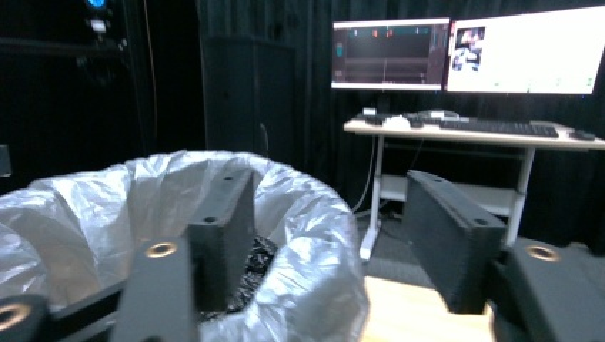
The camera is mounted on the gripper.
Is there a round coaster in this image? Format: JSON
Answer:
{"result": false}
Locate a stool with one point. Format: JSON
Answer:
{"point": null}
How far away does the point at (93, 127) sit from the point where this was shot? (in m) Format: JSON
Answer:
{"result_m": 1.41}
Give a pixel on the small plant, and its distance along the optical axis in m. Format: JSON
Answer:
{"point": null, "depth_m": null}
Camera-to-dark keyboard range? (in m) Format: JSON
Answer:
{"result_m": 1.36}
